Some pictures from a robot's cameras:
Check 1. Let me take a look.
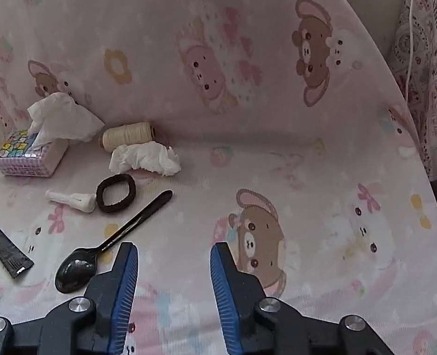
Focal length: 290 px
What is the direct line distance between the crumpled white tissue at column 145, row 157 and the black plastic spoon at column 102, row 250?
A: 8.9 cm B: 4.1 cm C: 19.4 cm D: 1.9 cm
A
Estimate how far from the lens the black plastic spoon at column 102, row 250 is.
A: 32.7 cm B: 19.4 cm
B
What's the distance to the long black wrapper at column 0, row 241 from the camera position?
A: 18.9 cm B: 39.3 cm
A
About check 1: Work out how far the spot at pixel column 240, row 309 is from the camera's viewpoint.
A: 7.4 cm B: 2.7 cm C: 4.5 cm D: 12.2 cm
A
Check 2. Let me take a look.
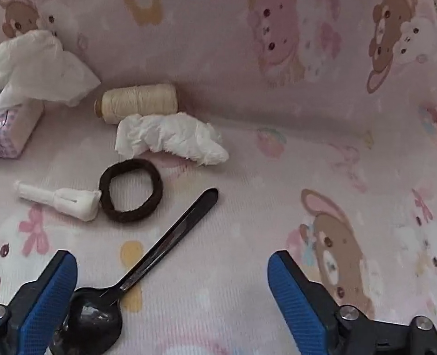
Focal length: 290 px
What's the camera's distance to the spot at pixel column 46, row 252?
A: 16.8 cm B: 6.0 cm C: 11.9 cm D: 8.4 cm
C
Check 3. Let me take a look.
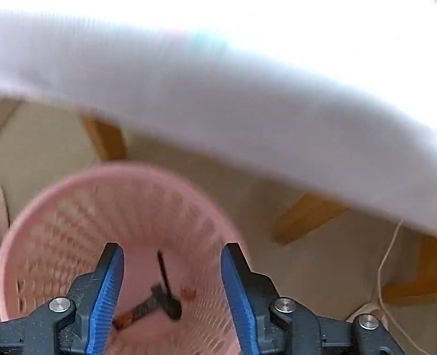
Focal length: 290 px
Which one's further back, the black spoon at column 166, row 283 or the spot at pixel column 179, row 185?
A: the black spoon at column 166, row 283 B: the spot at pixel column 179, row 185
A
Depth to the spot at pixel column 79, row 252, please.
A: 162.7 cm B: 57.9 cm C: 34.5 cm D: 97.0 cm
C
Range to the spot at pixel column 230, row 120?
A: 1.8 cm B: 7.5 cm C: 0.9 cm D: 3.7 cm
B
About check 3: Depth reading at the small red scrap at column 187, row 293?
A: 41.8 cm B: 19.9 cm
A
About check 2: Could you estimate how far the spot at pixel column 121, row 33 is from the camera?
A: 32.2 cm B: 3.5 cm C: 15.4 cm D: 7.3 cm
C
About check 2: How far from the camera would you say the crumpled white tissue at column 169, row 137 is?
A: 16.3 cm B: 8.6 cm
A
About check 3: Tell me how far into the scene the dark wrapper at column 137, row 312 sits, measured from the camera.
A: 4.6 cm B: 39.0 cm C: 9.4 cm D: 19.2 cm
B
